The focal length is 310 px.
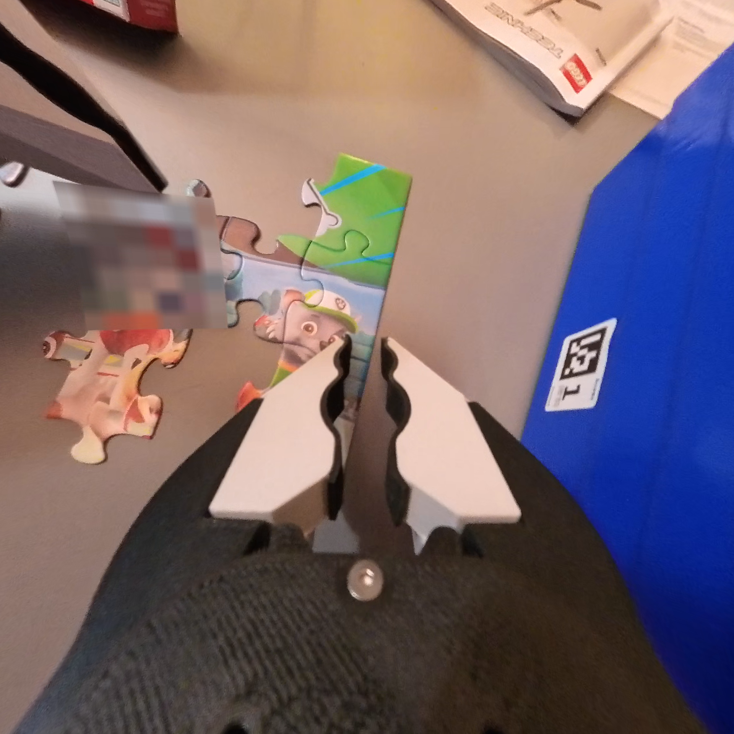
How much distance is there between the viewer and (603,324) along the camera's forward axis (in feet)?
0.438

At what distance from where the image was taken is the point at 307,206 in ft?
0.556

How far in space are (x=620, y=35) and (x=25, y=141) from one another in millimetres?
339

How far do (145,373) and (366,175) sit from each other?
0.514ft

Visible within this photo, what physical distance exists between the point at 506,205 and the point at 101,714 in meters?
0.236

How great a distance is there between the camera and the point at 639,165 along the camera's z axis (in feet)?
0.503

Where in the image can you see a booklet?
(556, 51)

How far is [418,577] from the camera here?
0.164 ft

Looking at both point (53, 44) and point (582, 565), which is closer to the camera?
point (582, 565)

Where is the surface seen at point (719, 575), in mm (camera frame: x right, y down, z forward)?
(72, 42, 63)

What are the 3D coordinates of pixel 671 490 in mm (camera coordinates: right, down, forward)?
(78, 32, 79)

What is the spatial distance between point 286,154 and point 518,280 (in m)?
0.150

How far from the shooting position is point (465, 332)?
0.555ft

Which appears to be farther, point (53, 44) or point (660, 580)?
point (53, 44)

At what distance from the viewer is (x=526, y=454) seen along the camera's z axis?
0.077 metres

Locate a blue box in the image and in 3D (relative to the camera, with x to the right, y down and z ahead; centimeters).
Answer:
(655, 278), at (10.6, -3.3, 11.3)

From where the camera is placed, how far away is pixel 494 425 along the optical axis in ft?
0.280

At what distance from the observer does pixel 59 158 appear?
0.102 meters

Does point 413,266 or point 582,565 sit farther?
point 413,266
